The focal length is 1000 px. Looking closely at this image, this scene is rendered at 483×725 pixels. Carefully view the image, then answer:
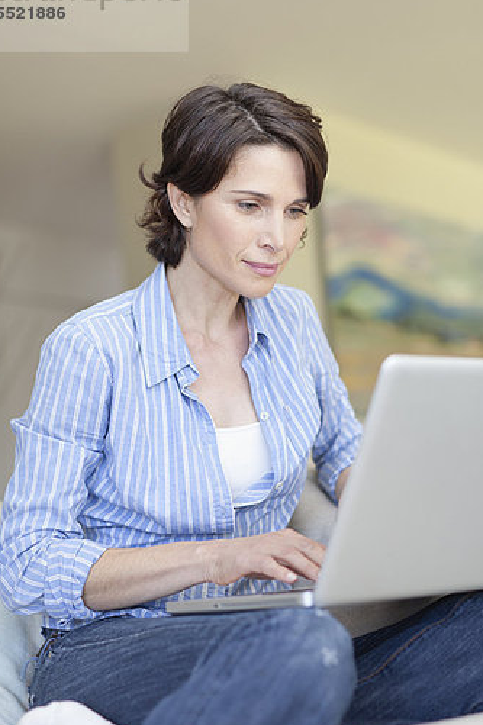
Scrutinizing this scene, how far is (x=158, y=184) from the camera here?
1.67m

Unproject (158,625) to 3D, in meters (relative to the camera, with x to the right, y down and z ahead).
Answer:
(-0.10, 0.32, 1.22)

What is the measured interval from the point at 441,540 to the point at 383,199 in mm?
3964

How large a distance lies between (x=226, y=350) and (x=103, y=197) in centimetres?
454

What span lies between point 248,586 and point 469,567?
1.46ft

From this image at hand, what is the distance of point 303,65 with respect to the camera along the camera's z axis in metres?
4.33

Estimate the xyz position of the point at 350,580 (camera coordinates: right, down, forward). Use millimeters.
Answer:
(112, 226, 1030)

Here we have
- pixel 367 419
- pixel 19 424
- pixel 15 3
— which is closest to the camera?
pixel 367 419

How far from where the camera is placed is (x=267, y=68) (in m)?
4.38

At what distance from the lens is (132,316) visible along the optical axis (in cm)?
155

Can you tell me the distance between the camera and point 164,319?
1548 mm

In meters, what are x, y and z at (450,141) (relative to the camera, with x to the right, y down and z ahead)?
(1.04, -1.10, 4.99)

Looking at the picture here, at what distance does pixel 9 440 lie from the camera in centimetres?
596

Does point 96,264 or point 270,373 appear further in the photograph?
point 96,264

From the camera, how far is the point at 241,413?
157cm

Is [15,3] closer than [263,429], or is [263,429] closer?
[263,429]

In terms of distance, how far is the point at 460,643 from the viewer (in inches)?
50.7

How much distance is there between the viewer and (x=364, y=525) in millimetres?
1009

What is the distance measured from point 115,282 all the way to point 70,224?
0.60 metres

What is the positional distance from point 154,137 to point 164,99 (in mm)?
217

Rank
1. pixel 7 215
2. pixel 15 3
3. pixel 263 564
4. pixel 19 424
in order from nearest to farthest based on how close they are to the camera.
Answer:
pixel 263 564 → pixel 19 424 → pixel 15 3 → pixel 7 215

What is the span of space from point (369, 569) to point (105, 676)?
1.29 feet

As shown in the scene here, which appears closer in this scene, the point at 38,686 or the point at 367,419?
the point at 367,419
